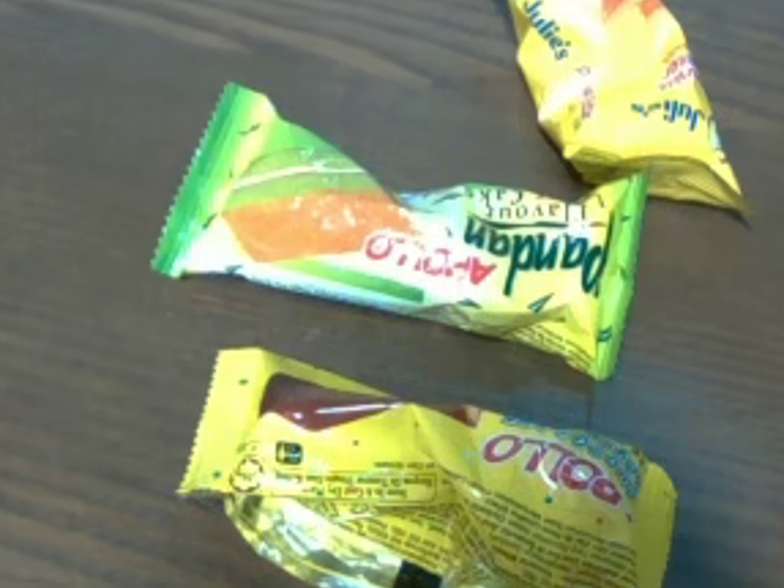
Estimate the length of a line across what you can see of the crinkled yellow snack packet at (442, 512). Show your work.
True size ≈ 10.3 cm
Endpoints: (192, 451), (665, 567)
Apparent size = √((665 - 192)² + (567 - 451)²) = 487 px
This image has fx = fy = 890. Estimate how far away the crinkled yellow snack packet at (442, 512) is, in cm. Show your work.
Depth = focal length · true size / apparent size = 890 · 10.3 / 487 = 18.8 cm
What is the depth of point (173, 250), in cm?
23.3
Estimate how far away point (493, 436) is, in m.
0.192
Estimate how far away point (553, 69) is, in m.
0.270
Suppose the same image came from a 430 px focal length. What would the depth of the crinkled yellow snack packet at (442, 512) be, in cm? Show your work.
Depth = focal length · true size / apparent size = 430 · 10.3 / 487 = 9.1 cm
